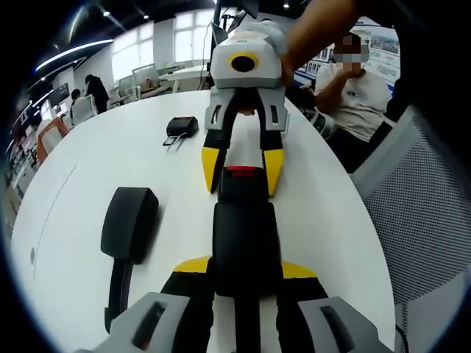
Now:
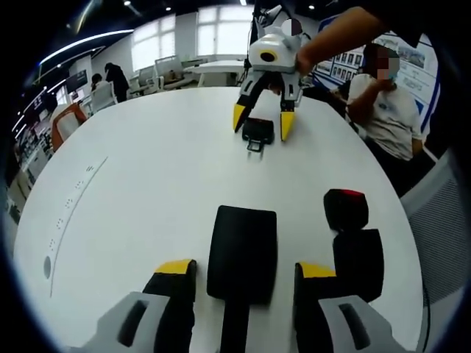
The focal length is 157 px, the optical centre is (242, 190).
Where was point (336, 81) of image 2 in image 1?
[310, 77]
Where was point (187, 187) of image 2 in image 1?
[118, 176]
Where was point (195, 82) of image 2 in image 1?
[170, 89]
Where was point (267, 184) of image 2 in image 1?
[175, 167]
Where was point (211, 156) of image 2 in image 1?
[142, 151]
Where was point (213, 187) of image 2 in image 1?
[134, 174]
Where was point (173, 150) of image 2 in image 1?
[118, 151]
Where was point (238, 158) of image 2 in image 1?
[160, 150]
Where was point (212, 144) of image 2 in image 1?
[146, 142]
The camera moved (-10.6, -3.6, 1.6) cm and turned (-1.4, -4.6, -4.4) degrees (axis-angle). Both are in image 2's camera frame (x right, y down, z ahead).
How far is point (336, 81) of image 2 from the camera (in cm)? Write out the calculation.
Match in image 1: (310, 77)
Lens distortion: too large to triangulate
Depth by eye ≈ 173.2 cm
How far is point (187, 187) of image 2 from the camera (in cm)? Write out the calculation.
Match in image 1: (118, 176)
Lens distortion: too large to triangulate
Depth by eye ≈ 18.4 cm
